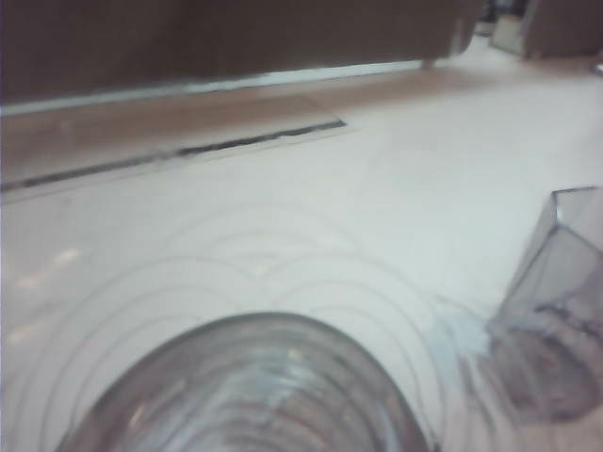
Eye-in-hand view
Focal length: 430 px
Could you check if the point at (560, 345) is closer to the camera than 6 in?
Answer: no
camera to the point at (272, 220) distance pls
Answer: It's 33.5 cm away.
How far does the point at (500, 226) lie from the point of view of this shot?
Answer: 37.2 cm, roughly.
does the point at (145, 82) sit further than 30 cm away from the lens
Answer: yes
